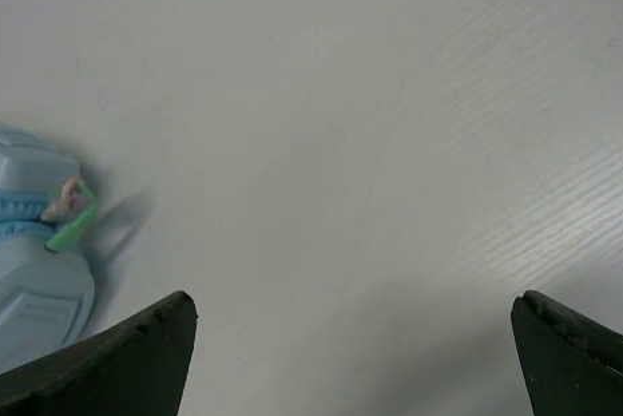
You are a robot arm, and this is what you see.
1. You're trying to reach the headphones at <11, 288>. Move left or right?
left
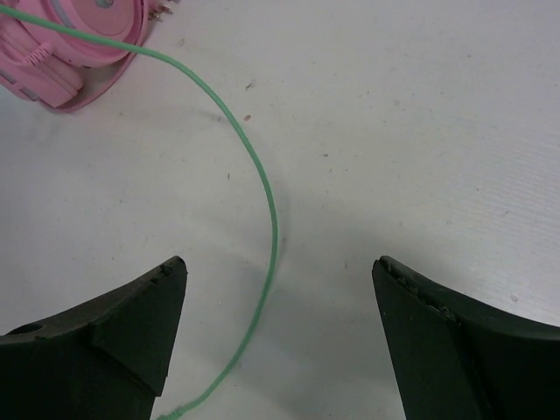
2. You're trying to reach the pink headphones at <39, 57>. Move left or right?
left
